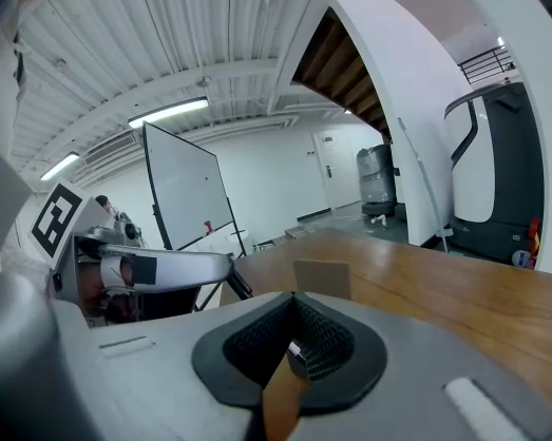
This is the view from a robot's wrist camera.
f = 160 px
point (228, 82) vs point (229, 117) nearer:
Point (228, 82)
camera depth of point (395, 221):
5.4 ft
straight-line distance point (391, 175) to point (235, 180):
9.1 ft
